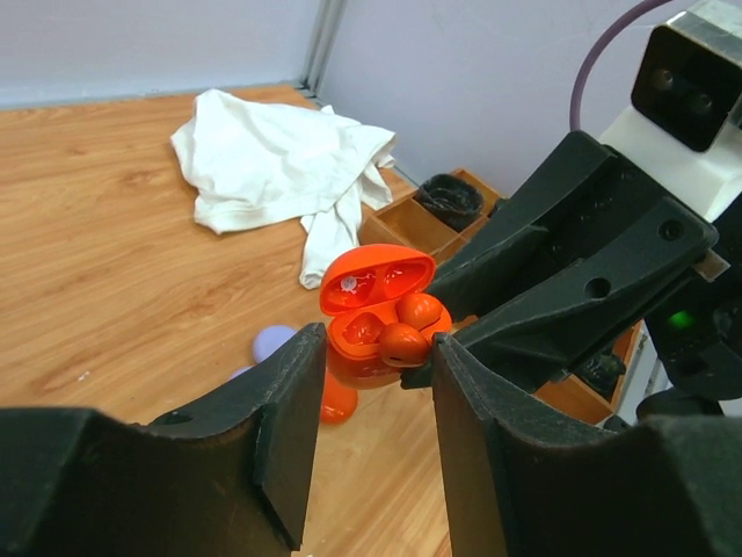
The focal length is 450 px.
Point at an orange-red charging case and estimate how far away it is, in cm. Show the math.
Position in the image: (364, 283)
Opposite edges: (343, 382), (389, 245)
Apparent span = √((389 - 343)² + (382 - 245)²) = 145 px
Real span ≈ 5.1 cm
Depth = focal length · real span / apparent span = 450 · 5.1 / 145 = 15.8 cm
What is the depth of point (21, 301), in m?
0.366
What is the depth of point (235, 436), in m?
0.063
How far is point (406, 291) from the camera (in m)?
0.166
